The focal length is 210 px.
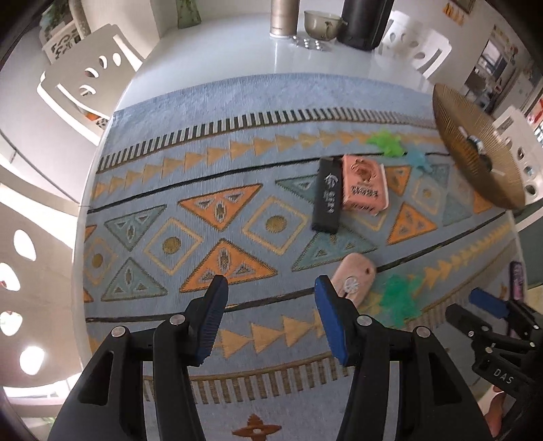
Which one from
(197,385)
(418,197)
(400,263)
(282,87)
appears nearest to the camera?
(197,385)

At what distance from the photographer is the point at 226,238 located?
180 millimetres

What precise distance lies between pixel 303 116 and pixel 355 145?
7.4 cm

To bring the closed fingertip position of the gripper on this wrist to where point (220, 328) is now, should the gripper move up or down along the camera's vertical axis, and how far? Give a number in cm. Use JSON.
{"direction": "down", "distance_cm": 4.8}

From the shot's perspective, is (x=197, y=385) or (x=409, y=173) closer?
(x=197, y=385)

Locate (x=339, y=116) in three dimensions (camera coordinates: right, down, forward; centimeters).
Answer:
(9.3, -14.7, 23.9)

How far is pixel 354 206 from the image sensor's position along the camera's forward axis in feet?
0.605

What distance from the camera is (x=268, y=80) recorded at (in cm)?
26.6

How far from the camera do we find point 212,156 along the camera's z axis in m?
0.211

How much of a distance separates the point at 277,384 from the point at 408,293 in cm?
14.2

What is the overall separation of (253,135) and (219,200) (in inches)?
3.51

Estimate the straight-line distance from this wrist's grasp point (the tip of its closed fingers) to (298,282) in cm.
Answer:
4.6

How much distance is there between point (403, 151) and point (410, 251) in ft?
0.405

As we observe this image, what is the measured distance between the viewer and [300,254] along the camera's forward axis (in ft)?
0.580

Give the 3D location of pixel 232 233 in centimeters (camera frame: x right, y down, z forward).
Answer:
(-3.2, 0.6, 18.2)

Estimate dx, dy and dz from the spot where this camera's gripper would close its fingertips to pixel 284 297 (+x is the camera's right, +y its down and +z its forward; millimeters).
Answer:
(13, 23, 33)

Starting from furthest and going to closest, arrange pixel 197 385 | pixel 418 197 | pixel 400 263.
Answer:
pixel 418 197, pixel 400 263, pixel 197 385

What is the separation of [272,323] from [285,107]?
9.87 inches

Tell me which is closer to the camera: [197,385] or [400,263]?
[197,385]

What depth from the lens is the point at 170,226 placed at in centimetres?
18.2

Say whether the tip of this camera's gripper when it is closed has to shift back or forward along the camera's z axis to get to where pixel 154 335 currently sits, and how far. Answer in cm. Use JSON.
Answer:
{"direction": "back", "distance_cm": 6.8}

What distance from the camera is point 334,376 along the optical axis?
13.9 cm

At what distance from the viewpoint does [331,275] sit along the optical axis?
17.1 centimetres

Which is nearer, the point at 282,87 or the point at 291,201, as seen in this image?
the point at 291,201

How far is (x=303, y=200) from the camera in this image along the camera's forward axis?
0.194 m

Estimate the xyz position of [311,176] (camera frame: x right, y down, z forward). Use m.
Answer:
(0.043, -0.051, 0.205)

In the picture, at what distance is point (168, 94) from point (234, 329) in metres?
0.331
